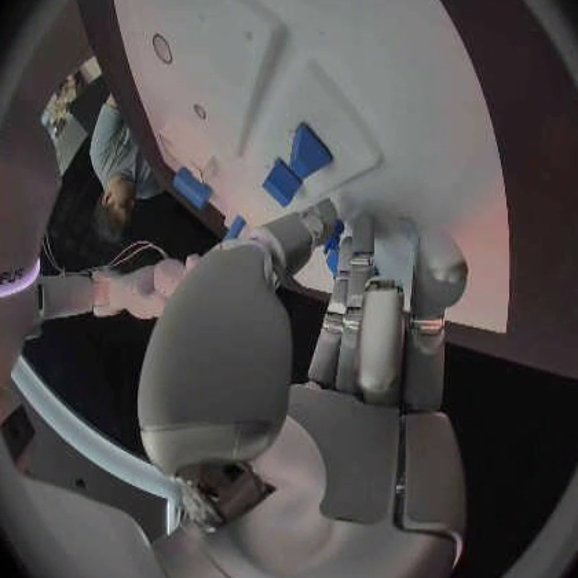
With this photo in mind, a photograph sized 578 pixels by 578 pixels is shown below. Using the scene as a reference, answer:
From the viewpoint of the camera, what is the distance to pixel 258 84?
2.98 inches

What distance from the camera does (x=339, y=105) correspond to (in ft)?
0.218

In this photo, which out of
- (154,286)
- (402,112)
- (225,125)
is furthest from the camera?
(154,286)

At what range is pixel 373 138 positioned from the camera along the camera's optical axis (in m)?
0.074

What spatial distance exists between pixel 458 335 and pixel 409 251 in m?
0.161

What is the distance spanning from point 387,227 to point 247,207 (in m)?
0.186

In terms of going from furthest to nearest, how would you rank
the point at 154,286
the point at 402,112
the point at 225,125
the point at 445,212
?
1. the point at 154,286
2. the point at 225,125
3. the point at 445,212
4. the point at 402,112

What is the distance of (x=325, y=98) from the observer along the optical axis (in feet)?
0.216

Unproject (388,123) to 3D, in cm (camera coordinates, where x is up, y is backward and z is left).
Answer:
(6.0, -6.4, -4.5)

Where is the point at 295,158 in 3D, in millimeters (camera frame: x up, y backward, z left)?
(52, -84, -3)

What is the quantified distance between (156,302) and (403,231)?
0.471 meters

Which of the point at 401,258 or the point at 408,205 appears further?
the point at 401,258

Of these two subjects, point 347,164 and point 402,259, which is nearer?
point 347,164

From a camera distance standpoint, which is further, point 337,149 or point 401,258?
point 401,258

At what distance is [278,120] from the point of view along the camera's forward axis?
8.9 cm

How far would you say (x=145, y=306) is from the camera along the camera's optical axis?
376 mm

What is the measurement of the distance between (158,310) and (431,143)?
0.492 m

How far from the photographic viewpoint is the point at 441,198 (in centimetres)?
7.3

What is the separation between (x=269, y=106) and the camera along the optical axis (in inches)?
3.63

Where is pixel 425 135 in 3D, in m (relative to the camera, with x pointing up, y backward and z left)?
(0.053, -0.056, -0.059)

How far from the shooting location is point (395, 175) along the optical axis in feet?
0.272

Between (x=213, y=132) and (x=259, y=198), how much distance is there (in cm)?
7.9
